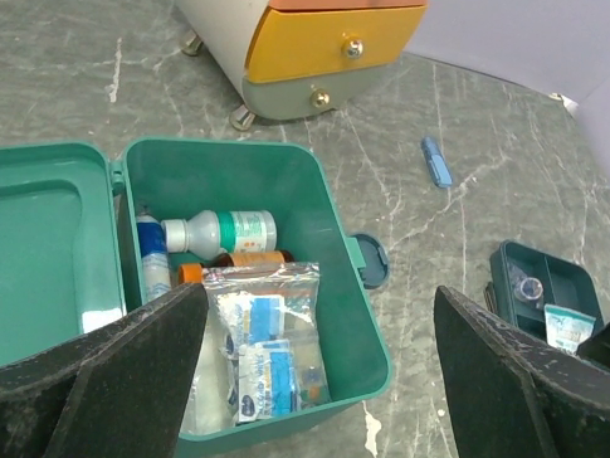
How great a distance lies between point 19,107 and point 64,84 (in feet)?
0.175

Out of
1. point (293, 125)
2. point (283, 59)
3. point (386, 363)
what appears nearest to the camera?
point (386, 363)

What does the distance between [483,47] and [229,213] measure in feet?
2.121

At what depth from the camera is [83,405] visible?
0.082 metres

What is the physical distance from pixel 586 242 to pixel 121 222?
2.227 ft

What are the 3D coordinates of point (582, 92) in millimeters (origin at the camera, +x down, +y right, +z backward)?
(-283, 575, -980)

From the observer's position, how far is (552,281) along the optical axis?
0.647 m

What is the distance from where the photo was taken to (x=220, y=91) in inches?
23.73

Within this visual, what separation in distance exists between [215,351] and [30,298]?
4.89 inches

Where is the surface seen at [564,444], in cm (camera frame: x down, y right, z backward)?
(2.9, 3.5, -6.4)

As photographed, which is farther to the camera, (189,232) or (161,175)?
(189,232)

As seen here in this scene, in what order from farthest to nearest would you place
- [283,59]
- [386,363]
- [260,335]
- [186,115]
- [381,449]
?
[186,115], [283,59], [381,449], [260,335], [386,363]

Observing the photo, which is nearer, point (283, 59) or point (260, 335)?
point (260, 335)

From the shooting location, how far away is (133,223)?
323mm

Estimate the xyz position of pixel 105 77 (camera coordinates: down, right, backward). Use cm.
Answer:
(-16.3, -21.5, -54.6)

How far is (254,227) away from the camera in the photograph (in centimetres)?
45.5

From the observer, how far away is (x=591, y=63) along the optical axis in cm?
91.4

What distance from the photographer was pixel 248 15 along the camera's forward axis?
44.3 cm

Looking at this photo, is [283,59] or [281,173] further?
[283,59]

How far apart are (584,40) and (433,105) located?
35.4 centimetres

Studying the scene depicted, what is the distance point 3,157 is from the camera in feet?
1.123

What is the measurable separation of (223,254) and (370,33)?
28.2 cm

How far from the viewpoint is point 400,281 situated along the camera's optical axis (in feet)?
1.796
